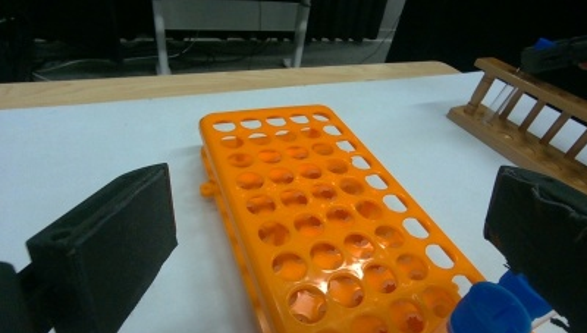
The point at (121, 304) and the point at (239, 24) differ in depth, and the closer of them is the point at (121, 304).
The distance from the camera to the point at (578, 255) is 6.1 cm.
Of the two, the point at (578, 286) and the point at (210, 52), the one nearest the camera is the point at (578, 286).
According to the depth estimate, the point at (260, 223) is 18.7 cm from the camera.
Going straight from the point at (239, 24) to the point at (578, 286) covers 182.0 cm.
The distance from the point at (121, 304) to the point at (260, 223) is 12.4 cm.
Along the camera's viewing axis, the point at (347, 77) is 54.1 cm out.
